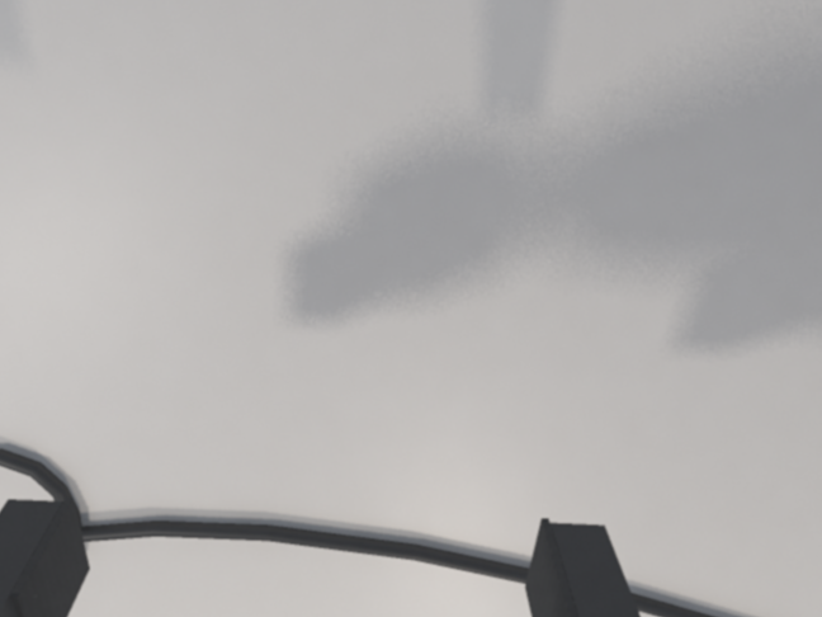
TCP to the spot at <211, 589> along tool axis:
3 inches.
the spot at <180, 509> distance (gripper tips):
4 inches.
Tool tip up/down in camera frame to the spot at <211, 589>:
Down.
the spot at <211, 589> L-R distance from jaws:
Left 2 inches.
